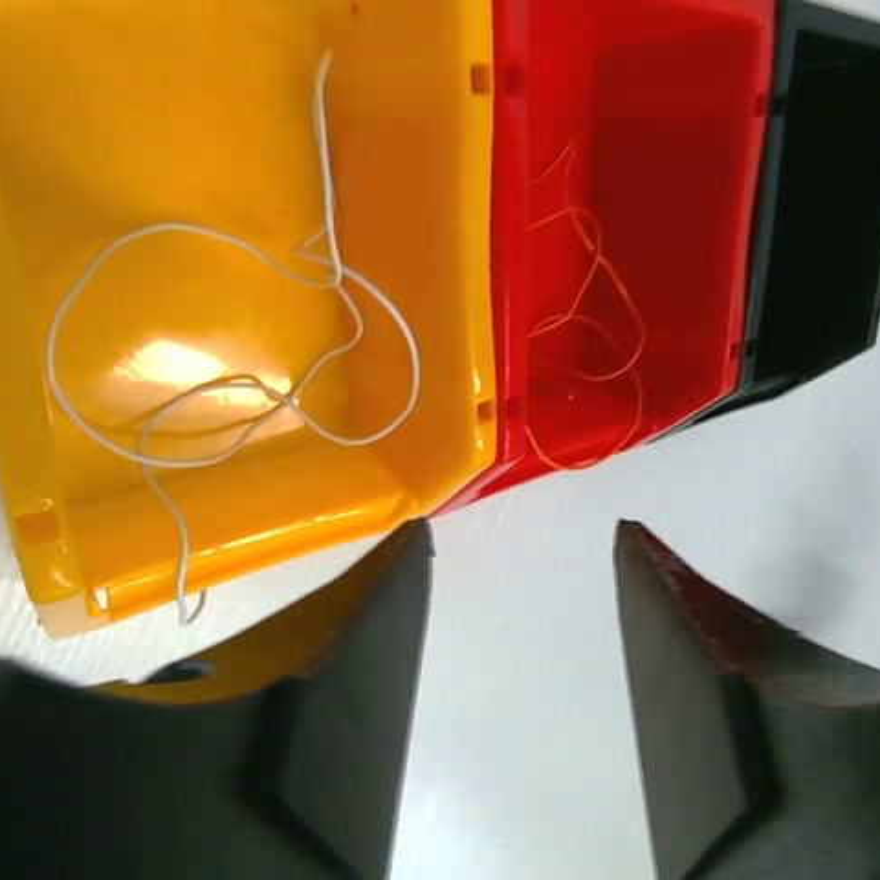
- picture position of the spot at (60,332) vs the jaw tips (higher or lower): higher
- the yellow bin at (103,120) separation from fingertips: 163 mm
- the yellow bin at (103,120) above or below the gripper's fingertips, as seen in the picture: above
